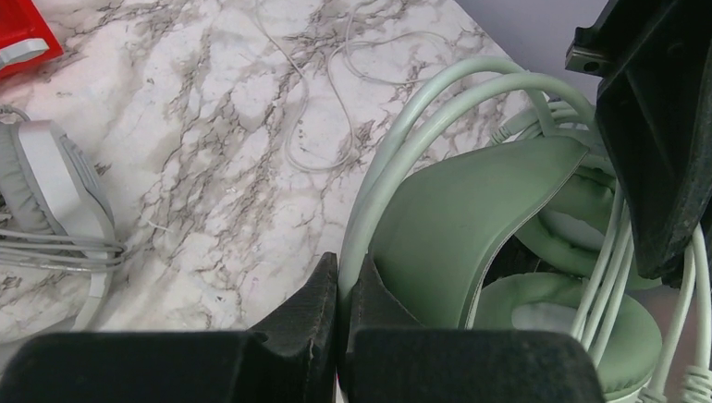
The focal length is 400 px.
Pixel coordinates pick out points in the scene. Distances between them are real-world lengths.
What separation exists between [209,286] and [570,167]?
360mm

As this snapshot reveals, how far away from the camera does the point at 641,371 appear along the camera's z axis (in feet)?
0.60

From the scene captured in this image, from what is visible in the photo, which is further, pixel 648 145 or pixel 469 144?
pixel 469 144

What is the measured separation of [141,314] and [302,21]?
40.2 cm

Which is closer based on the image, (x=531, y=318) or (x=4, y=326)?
(x=531, y=318)

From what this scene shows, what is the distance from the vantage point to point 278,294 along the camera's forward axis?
1.405ft

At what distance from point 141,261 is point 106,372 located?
40.4 cm

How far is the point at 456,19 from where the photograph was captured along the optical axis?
0.66m

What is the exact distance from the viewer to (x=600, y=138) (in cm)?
16.7

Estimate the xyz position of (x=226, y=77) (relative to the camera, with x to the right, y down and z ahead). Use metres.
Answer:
(-0.151, -0.145, 0.473)

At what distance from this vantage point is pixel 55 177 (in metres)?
0.30

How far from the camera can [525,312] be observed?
198 mm

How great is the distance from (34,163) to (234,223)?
0.587 ft

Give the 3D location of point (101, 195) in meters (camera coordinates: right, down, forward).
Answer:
(-0.209, -0.005, 0.334)

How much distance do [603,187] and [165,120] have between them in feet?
1.36

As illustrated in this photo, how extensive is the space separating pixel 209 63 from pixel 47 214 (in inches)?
9.89

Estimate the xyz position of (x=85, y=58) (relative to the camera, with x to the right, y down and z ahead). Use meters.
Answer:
(-0.278, -0.147, 0.420)

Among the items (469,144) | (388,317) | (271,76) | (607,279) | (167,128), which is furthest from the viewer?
(469,144)

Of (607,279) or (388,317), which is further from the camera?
(607,279)

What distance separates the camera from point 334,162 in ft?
1.63

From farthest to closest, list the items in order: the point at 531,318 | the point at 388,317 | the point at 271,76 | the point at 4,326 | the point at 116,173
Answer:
1. the point at 271,76
2. the point at 116,173
3. the point at 4,326
4. the point at 531,318
5. the point at 388,317

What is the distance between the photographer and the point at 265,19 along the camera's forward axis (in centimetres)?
51.5

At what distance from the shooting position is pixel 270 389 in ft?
0.14
